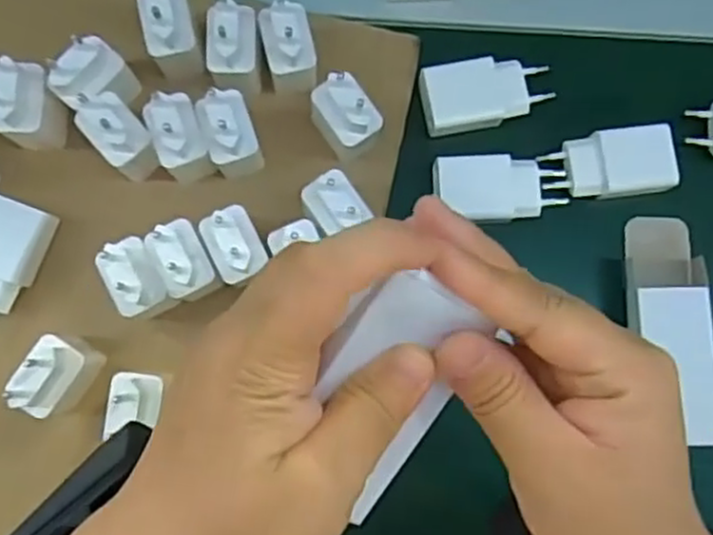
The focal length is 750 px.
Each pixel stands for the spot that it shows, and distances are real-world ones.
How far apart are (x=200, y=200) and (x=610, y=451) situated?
308 mm

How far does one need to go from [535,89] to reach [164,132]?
8.82 inches

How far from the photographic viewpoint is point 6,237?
421mm

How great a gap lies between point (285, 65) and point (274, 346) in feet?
0.845

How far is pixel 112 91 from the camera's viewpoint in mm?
417

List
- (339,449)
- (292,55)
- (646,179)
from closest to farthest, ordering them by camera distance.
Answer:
(339,449) < (292,55) < (646,179)

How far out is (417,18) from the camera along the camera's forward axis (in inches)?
18.59

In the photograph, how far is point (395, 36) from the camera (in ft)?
1.544

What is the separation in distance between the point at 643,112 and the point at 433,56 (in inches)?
5.33

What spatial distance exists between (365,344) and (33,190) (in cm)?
29.9

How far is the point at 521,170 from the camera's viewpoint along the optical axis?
0.444 metres

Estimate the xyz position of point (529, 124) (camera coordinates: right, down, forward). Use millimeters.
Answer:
(107, -88, 457)

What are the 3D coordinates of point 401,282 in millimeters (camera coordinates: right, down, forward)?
(13, 4, 217)

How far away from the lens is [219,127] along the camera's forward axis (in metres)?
0.388

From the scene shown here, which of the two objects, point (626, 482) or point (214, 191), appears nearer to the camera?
point (626, 482)

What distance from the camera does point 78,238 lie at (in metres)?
0.447

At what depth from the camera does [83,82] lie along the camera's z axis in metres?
0.403

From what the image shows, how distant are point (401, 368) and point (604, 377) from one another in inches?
2.29

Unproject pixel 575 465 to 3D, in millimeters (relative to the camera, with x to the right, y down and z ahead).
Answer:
(63, 57, 216)

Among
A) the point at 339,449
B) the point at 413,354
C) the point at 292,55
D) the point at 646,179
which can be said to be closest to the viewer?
the point at 339,449

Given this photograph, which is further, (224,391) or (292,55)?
(292,55)

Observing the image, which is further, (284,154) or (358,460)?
(284,154)

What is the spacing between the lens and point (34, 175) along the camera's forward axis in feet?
1.455
